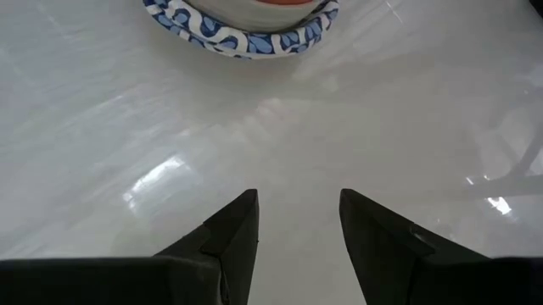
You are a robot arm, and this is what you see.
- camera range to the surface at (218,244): 64 millimetres
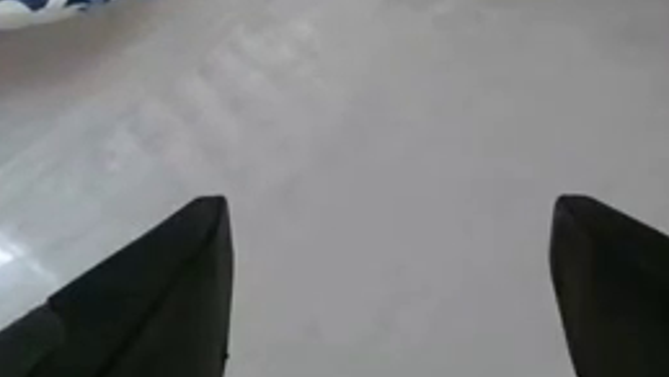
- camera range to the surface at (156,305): 76 millimetres
